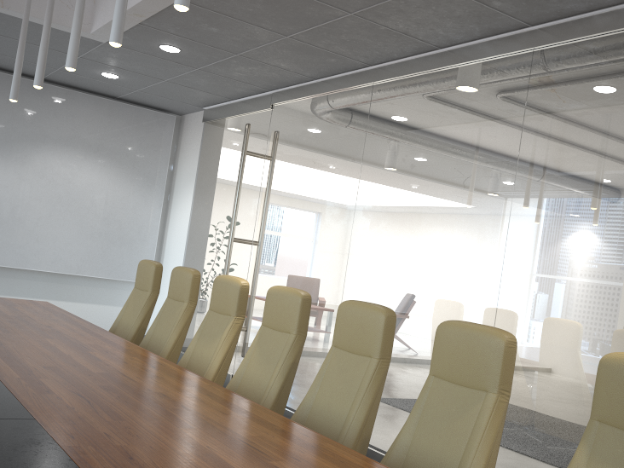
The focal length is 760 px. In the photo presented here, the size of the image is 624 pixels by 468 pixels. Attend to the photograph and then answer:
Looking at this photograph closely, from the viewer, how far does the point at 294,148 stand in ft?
27.2

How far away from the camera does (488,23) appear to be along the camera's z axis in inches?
218

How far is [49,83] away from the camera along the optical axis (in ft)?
34.5

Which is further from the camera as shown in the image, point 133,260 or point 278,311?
point 133,260

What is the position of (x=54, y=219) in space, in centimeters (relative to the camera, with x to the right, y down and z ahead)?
(-344, -19, 1041)

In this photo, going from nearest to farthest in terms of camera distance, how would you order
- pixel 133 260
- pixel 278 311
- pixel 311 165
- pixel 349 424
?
pixel 349 424 < pixel 278 311 < pixel 311 165 < pixel 133 260

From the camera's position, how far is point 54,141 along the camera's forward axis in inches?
408

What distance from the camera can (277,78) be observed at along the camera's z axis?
27.0ft

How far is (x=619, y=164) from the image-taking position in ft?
15.3

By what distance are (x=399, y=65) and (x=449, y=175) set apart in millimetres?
1333

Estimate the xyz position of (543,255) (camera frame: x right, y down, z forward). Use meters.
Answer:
(1.58, 0.14, 5.09)

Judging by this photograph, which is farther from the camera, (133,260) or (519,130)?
(133,260)

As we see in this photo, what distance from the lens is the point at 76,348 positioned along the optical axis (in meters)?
4.35

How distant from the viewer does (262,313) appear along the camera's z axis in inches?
330

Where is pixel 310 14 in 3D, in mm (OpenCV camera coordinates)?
(-6, -1719, 5997)

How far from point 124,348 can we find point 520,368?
2625 mm

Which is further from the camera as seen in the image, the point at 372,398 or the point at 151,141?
the point at 151,141

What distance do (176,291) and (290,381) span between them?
189 centimetres

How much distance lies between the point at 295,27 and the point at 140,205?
5.32 meters

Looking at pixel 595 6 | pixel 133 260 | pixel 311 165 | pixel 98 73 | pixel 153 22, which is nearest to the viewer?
pixel 595 6

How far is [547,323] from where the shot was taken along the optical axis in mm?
4966

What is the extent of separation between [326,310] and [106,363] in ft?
11.6

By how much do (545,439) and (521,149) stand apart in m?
2.05
